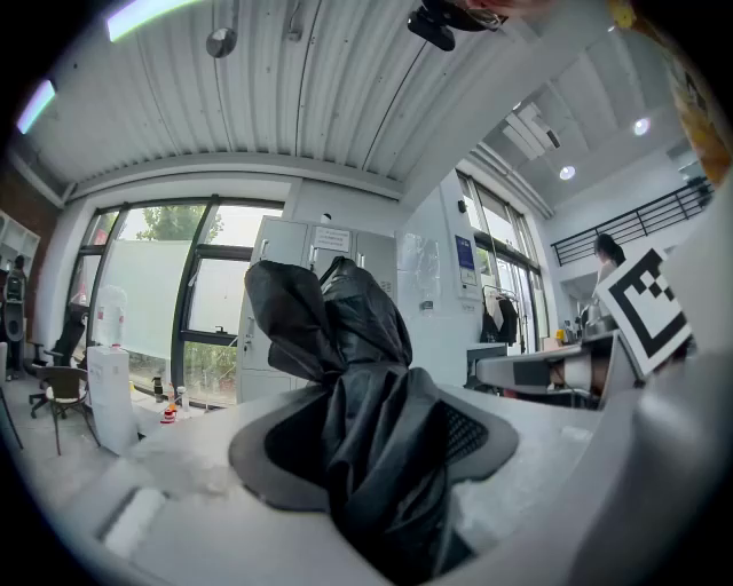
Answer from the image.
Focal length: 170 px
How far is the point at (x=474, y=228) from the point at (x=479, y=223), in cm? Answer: It comes to 44.6 cm.
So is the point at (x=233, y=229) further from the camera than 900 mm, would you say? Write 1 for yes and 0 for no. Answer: 1
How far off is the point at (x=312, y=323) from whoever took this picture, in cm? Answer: The point at (x=312, y=323) sits about 9.7 cm away.
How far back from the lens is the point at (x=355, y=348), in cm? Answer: It's about 10.3 cm away.
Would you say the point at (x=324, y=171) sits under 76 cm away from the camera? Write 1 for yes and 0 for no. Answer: 0
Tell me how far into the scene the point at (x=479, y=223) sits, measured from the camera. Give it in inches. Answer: Its depth is about 101.5 in.
